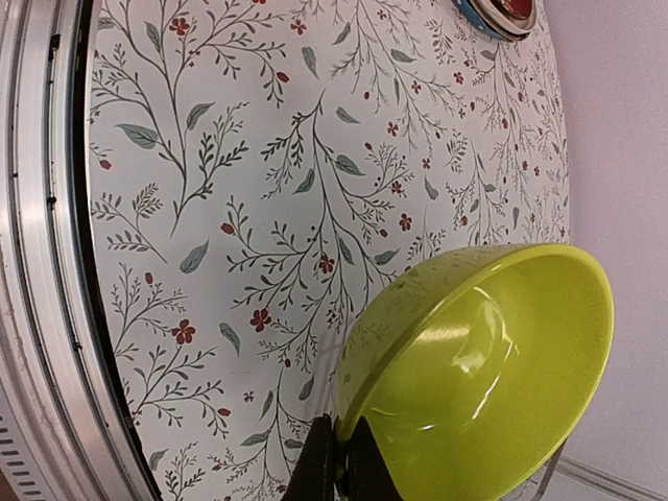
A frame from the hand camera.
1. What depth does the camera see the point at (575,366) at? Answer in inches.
That's 4.7 in.
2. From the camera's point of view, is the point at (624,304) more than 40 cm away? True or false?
True.
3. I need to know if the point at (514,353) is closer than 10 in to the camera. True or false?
True.
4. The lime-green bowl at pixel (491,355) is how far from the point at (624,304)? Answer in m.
Roughly 0.588 m in a straight line.
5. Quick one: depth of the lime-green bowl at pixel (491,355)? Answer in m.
The depth is 0.143 m.
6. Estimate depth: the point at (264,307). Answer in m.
0.281 m.
